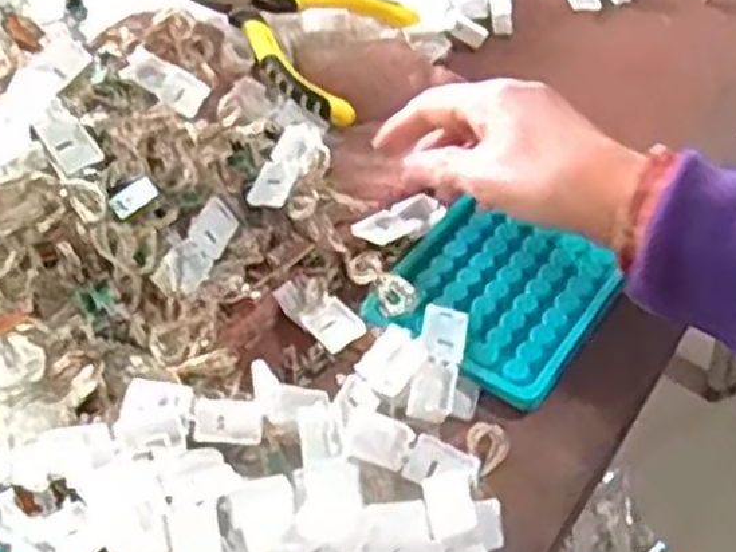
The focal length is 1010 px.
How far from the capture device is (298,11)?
60.1 centimetres

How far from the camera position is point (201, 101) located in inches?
20.40

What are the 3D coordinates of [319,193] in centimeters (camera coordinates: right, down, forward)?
(-2.4, -4.2, 51.1)

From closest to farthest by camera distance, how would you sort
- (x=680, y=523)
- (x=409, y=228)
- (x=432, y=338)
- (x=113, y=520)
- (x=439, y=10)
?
(x=113, y=520), (x=432, y=338), (x=409, y=228), (x=439, y=10), (x=680, y=523)

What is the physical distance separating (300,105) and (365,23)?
78 millimetres

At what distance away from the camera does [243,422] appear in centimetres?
42.1

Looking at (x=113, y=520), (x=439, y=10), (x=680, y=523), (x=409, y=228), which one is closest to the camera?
(x=113, y=520)

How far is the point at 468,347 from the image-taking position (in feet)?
1.49

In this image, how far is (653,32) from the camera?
63.3cm

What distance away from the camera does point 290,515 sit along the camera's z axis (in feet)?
1.32

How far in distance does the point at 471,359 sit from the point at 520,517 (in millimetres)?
72

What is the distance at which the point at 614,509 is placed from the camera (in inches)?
43.29

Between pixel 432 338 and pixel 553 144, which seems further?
pixel 432 338

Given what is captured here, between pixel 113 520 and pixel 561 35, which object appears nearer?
pixel 113 520

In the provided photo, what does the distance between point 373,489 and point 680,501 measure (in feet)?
2.67

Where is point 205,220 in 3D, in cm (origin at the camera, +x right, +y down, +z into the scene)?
(-7.8, -2.7, 49.5)

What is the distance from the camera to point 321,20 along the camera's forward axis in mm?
599

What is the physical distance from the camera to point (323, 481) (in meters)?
0.41

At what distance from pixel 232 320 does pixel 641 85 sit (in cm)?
29.9

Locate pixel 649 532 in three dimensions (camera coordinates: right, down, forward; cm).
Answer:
(30.5, 27.8, 109.9)

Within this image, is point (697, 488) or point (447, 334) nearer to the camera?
point (447, 334)

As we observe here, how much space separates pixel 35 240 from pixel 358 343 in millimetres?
157

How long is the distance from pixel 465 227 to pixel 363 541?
17.7 cm
